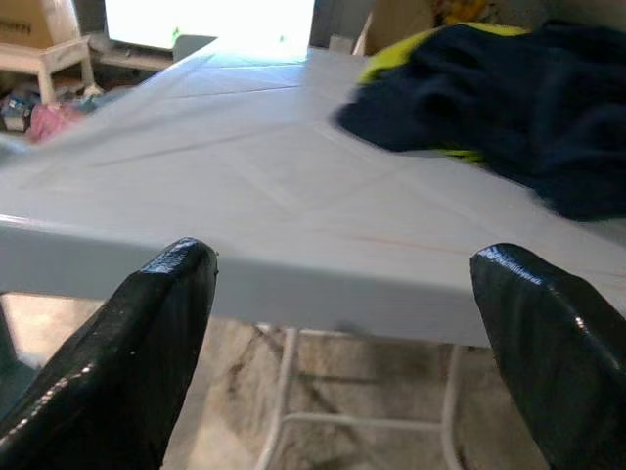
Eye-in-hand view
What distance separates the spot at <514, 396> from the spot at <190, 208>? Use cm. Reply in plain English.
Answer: Going straight from the spot at <514, 396> to the spot at <190, 208> covers 16.7 cm.
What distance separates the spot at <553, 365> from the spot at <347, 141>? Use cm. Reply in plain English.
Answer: Going straight from the spot at <553, 365> to the spot at <347, 141> covers 27.9 cm.
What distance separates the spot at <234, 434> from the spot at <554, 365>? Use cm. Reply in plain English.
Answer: Going straight from the spot at <234, 434> to the spot at <554, 365> covers 90.9 cm.
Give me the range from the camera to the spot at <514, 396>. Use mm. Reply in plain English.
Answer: The distance between the lens and the spot at <514, 396> is 82 mm.
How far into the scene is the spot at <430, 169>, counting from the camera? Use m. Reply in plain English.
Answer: The spot at <430, 169> sits 0.299 m from the camera.
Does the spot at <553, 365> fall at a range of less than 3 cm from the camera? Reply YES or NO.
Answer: NO.
